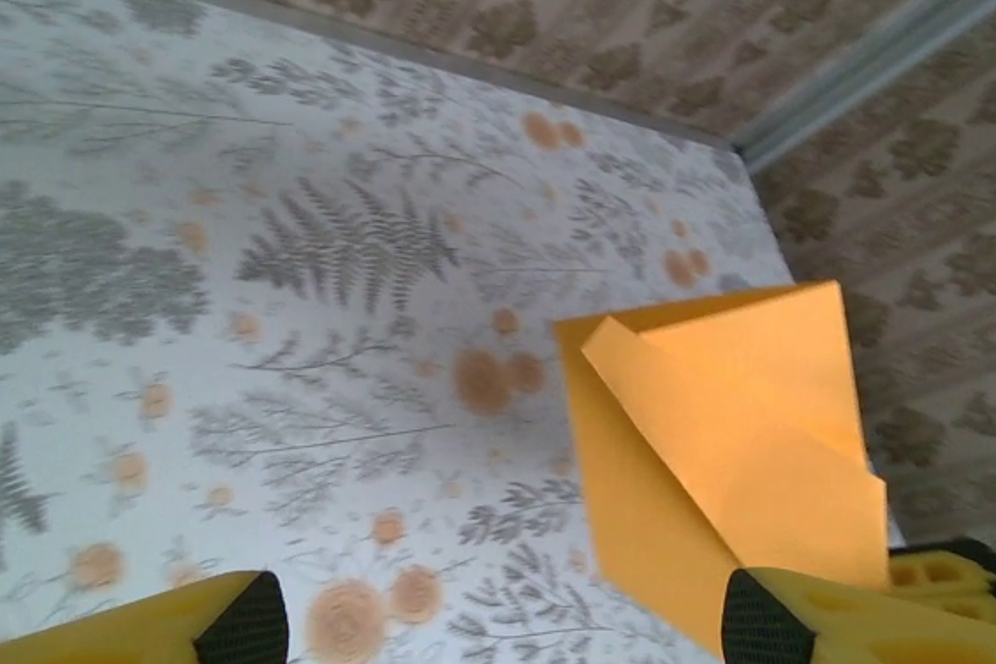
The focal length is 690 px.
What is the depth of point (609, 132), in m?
0.67
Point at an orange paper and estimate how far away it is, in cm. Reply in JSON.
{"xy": [715, 405], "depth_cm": 21.1}
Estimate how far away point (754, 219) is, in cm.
78.4
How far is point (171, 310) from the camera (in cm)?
35.1
